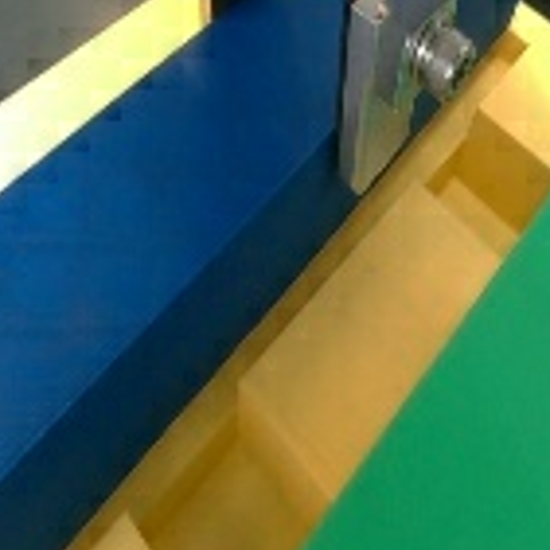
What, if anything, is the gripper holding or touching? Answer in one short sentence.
No gripper can be clearly made out, so I can't see it holding or touching anything.
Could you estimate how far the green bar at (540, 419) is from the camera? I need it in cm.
11.5 cm
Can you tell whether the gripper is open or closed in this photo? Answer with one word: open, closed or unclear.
Unclear
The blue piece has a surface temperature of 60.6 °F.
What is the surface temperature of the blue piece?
60.6 °F
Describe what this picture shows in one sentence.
It is a blurry close-up of a long blue piece with a metal plate and bolt on it, next to yellow block-like shapes and a flat green surface.
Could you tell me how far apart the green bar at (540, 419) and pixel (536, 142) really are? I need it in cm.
9.1 cm
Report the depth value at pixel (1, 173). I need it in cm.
16.5 cm
